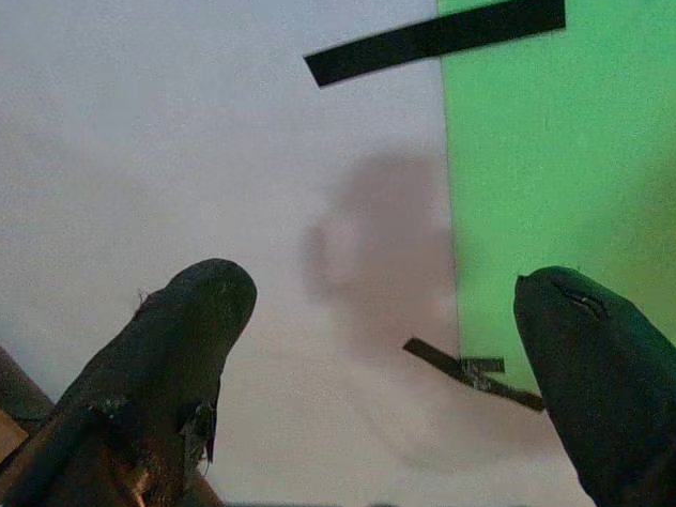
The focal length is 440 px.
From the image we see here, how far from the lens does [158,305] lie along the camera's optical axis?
78 mm

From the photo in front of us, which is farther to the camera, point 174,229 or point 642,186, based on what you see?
point 174,229

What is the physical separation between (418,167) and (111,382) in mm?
206

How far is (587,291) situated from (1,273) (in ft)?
1.421

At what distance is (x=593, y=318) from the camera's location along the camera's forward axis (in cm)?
7.6

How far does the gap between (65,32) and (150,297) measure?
225 mm

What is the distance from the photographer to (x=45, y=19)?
231 millimetres

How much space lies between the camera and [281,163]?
0.839ft

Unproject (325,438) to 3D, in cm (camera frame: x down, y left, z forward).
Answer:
(17.8, 1.2, 42.0)

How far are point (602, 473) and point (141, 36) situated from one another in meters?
0.261

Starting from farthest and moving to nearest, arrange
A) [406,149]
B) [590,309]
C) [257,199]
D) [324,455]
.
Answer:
[324,455]
[257,199]
[406,149]
[590,309]

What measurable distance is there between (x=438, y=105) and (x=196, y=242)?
18.5cm

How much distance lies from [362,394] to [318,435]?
0.283ft

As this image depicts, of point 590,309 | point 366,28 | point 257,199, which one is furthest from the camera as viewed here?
point 257,199

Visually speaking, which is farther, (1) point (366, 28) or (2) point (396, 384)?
(2) point (396, 384)

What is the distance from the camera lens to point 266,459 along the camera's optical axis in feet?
1.533

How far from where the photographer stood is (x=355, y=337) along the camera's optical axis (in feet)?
1.087

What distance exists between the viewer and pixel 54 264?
34.6 cm

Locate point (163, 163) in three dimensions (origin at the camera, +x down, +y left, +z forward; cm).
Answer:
(-5.6, 10.9, 27.2)

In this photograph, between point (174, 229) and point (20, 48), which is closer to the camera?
point (20, 48)

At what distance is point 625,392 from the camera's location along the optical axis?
6.5 cm

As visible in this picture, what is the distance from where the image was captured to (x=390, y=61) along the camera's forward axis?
0.695ft

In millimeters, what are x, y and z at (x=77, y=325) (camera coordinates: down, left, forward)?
(65, 233, 389)
